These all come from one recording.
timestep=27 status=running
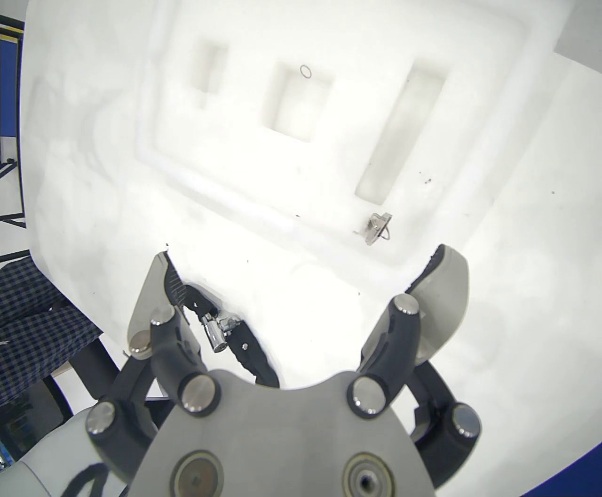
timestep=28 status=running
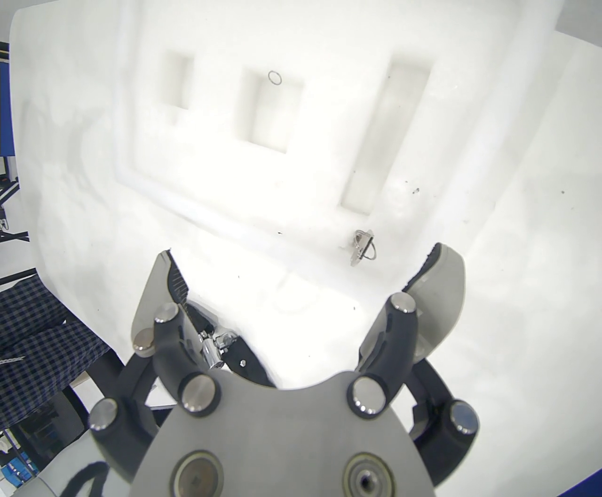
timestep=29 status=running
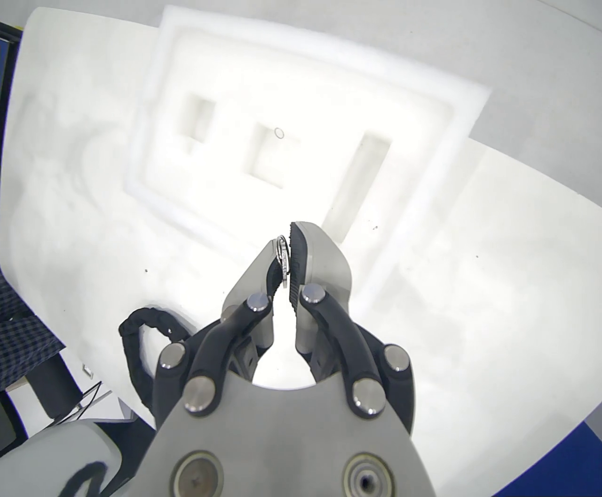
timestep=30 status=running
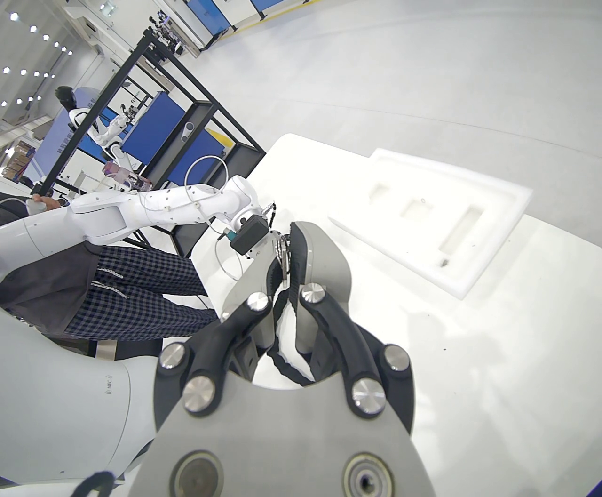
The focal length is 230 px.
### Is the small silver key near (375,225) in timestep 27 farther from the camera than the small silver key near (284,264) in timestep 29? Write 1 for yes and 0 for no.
1

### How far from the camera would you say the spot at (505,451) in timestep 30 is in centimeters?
about 25.0 cm

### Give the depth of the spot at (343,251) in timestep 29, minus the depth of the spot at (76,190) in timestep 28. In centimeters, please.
-15.1 cm

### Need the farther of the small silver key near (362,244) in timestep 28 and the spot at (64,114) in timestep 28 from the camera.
the spot at (64,114) in timestep 28

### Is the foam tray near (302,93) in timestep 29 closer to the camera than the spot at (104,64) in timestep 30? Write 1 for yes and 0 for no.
1

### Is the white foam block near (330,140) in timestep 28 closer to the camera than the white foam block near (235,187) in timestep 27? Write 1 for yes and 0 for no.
1

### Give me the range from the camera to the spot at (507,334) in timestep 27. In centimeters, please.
about 17.9 cm

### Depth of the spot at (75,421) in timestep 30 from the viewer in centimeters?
about 31.1 cm

